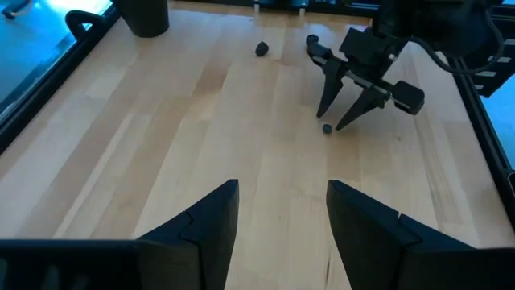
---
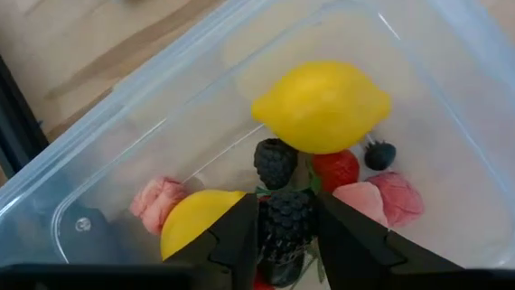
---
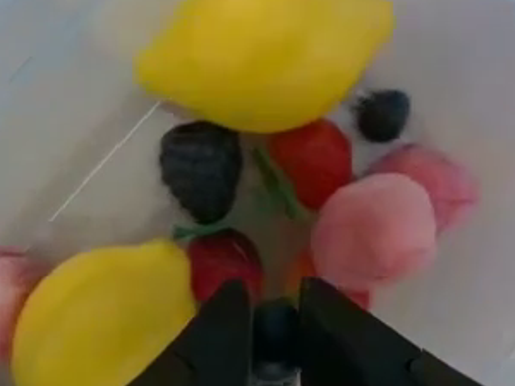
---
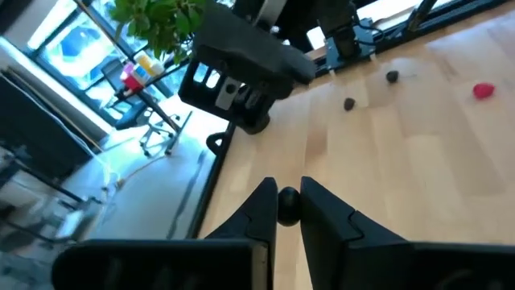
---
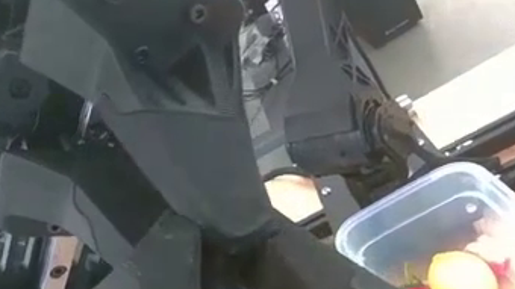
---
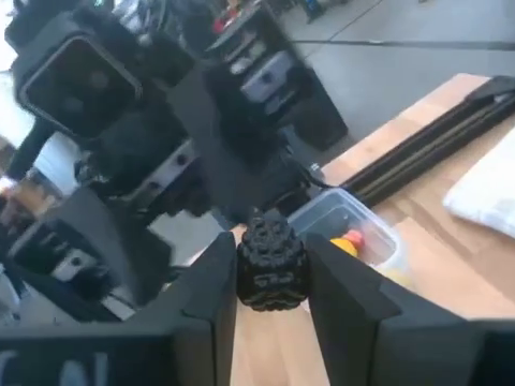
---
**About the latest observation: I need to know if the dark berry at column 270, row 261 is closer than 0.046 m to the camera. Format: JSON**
{"estimate": false}

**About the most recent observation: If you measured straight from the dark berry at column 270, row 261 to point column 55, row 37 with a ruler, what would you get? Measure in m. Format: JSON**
{"estimate_m": 0.155}

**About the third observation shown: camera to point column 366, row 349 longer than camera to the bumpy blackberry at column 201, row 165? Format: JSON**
{"estimate": false}

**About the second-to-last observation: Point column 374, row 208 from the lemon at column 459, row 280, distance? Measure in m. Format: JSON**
{"estimate_m": 0.077}

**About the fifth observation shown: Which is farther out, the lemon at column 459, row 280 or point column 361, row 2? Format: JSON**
{"estimate": "point column 361, row 2"}

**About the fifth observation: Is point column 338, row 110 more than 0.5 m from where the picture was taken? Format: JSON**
{"estimate": false}

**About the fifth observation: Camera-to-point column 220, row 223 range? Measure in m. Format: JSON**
{"estimate_m": 0.093}

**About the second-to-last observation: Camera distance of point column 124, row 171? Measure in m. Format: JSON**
{"estimate_m": 0.134}

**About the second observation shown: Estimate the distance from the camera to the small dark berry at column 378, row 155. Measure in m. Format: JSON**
{"estimate_m": 0.151}

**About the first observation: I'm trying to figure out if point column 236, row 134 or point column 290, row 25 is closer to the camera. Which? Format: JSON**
{"estimate": "point column 236, row 134"}

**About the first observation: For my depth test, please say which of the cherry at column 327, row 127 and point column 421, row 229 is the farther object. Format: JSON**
{"estimate": "cherry at column 327, row 127"}

